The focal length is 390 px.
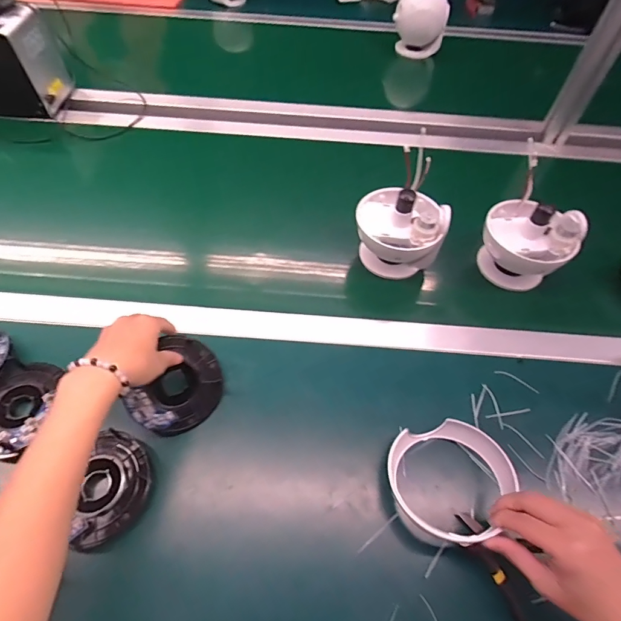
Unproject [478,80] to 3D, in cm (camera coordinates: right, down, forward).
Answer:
(45.4, -62.0, 105.1)

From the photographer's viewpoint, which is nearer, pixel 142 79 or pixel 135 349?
pixel 135 349

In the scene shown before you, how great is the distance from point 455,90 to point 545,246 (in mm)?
835

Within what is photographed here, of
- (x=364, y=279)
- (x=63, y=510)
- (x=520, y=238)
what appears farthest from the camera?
(x=364, y=279)

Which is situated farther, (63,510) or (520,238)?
(520,238)

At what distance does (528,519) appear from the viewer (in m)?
0.321

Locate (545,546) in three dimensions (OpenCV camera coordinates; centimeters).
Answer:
(18.2, 18.3, 30.2)

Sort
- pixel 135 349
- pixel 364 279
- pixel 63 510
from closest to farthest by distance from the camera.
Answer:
pixel 63 510, pixel 135 349, pixel 364 279

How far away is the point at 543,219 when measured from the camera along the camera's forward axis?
506 mm

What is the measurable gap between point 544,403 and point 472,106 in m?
0.924

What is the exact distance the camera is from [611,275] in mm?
625

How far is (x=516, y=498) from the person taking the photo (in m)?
0.339

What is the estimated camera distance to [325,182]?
790 mm

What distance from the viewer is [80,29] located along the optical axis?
47.17 inches

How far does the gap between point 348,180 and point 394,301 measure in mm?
257

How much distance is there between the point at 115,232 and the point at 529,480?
109.4cm

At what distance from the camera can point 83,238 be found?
1.079m

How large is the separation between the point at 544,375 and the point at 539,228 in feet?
0.643

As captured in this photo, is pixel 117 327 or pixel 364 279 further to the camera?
pixel 364 279

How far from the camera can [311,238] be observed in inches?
34.96

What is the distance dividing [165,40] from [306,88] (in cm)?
56.4

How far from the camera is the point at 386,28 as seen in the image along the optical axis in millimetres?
982

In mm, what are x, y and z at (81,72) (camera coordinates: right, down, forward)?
(-742, -770, 1262)
